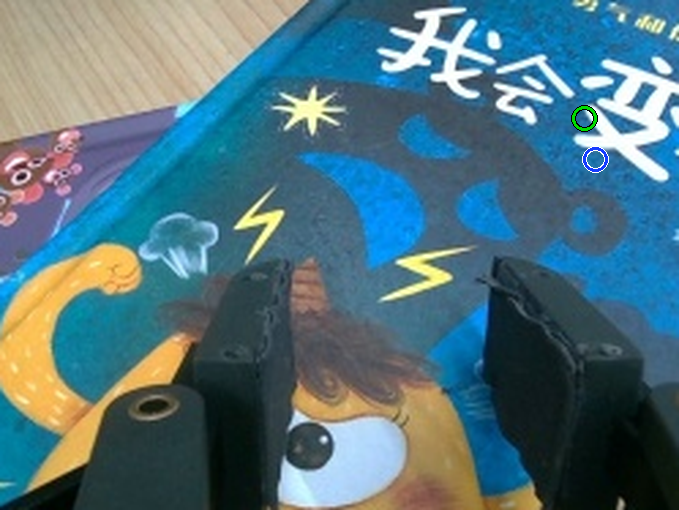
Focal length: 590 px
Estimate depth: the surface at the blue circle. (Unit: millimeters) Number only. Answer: 137
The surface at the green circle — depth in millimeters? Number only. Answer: 144
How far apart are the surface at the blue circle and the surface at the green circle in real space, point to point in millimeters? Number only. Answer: 13
